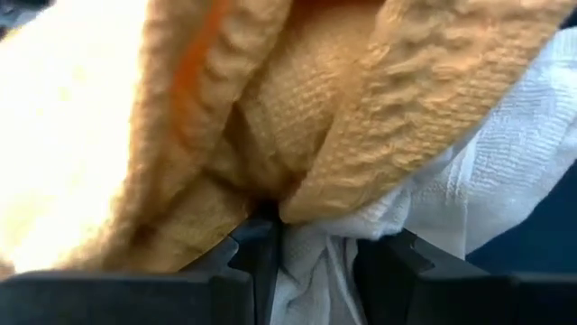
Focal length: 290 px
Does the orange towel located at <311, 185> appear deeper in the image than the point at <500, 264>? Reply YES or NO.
NO
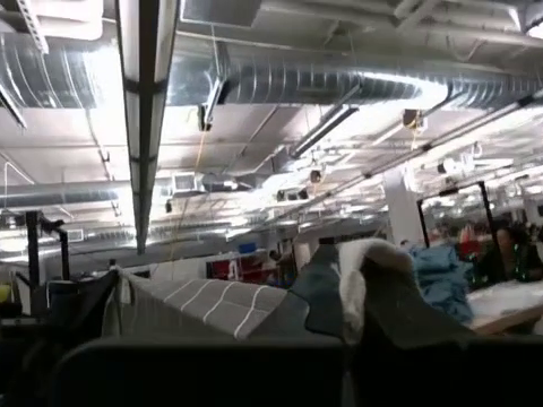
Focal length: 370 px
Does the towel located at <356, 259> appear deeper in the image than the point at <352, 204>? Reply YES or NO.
NO
